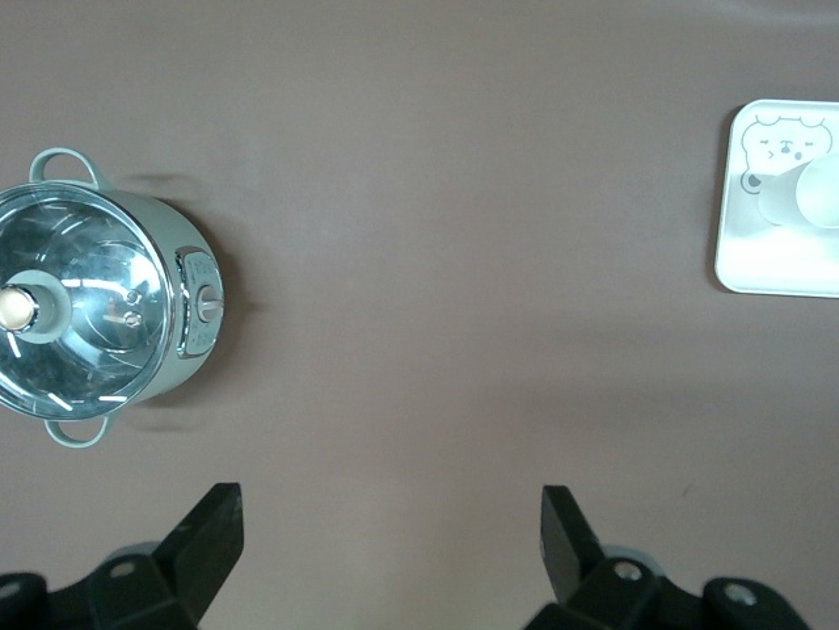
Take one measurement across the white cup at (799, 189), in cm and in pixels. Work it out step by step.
Actual span ~ 6.1 cm
Edge pixels: (799, 166), (799, 225)
Span in the image = 225 - 166 = 59 px
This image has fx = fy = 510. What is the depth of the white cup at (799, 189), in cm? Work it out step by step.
Depth = focal length * actual span / span in the image = 510 * 6.1 / 59 = 52.7 cm
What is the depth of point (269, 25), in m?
0.598
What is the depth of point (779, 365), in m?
0.617
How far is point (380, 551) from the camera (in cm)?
66.6
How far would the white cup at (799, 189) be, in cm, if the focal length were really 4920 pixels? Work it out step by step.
Depth = focal length * actual span / span in the image = 4920 * 6.1 / 59 = 508.7 cm
